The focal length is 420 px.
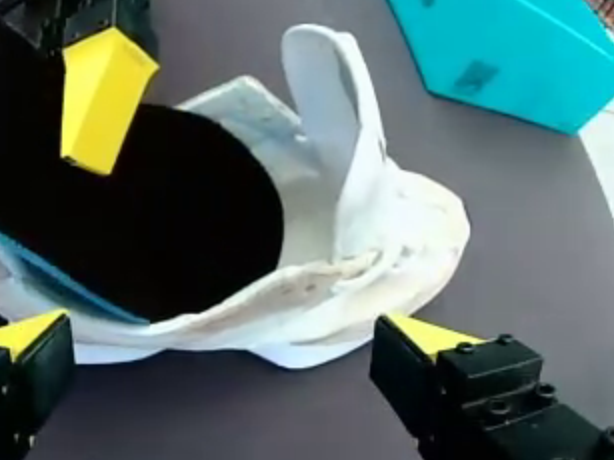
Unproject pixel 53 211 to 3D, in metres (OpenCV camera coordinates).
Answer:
(-0.068, -0.003, 0.099)

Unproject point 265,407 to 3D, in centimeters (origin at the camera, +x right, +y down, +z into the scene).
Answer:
(-2.0, 10.1, 22.4)

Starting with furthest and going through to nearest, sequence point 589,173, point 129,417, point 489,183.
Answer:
point 589,173, point 489,183, point 129,417

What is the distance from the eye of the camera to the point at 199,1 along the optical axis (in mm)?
336

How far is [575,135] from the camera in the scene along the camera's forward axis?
53.4 cm

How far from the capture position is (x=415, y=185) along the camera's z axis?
0.809 feet

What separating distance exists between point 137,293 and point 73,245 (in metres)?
0.03

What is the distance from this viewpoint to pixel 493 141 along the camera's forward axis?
1.379 ft

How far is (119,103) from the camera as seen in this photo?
110 millimetres

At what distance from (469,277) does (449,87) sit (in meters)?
0.20

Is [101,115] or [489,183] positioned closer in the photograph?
[101,115]

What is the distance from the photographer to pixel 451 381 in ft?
0.26

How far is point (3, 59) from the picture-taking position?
0.08 meters

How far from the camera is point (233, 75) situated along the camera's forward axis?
1.024 ft

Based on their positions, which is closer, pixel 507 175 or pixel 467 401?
pixel 467 401

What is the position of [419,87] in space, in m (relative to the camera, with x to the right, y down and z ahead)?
(0.119, -0.141, 0.405)

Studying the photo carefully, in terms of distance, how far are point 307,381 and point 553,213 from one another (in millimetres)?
344

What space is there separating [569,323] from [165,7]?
0.49 metres

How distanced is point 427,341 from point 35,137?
0.12 meters

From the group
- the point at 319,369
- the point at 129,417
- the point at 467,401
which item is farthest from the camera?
the point at 319,369

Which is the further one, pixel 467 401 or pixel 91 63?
pixel 91 63

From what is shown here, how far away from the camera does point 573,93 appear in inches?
16.92

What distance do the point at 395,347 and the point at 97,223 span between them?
92 mm
